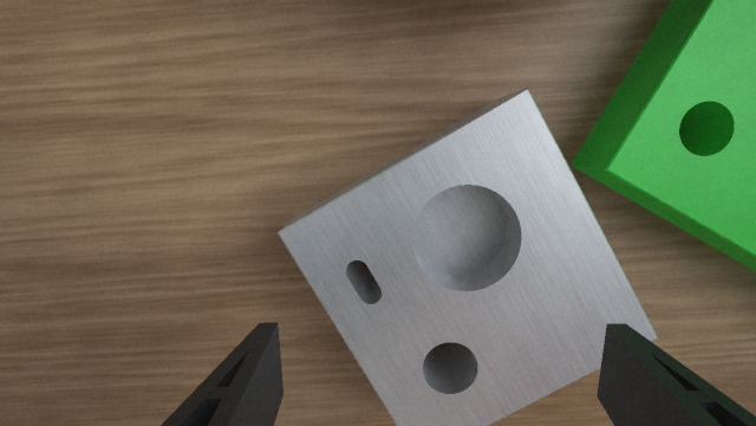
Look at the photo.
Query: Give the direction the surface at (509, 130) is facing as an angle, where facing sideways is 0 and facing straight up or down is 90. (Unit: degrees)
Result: ~90°
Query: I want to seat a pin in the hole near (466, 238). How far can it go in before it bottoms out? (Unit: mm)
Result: ~17 mm
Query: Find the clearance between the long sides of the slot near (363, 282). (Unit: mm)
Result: ~7 mm
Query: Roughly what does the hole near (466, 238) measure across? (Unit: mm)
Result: ~32 mm
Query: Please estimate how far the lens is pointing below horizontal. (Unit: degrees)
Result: ~81°
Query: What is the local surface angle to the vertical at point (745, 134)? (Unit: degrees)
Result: ~90°
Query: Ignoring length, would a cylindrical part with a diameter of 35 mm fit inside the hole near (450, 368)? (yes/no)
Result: no
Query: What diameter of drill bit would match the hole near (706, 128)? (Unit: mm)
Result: ~16 mm
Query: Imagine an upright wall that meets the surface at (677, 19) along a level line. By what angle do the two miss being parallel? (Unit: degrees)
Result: ~0°
